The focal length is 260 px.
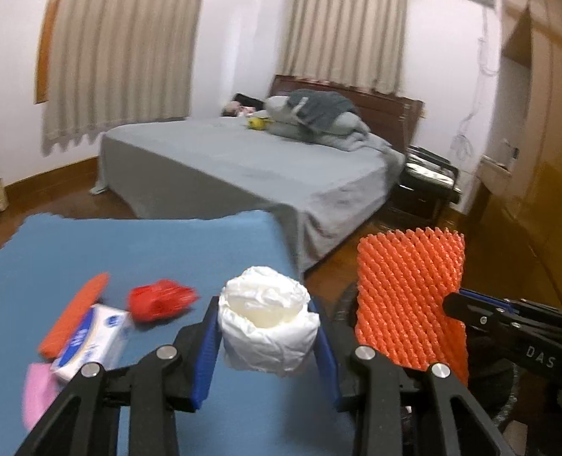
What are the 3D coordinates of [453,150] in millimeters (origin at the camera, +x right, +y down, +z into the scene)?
(1713, -783, 2086)

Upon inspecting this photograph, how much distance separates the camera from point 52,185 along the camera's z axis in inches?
64.03

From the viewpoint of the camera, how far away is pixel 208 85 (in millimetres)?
2727

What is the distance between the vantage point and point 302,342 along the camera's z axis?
89 mm

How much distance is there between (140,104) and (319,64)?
1959 mm

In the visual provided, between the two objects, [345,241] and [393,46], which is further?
[393,46]

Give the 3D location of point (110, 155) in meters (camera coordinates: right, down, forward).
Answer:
(-1.215, -0.546, 1.538)

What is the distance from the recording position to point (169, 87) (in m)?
2.258

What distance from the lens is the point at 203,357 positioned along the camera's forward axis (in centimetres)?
7.3

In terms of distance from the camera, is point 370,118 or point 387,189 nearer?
point 387,189

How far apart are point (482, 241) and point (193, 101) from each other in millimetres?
3086

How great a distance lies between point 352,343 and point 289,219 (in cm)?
73.5

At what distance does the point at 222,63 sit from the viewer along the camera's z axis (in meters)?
2.746

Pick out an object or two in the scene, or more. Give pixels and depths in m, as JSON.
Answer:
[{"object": "blue desk", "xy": [162, 251], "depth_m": 0.398}]

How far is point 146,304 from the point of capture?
0.256m

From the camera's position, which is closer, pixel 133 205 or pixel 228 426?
pixel 228 426

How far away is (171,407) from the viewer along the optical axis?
0.055 meters

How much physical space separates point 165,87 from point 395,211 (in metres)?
2.534
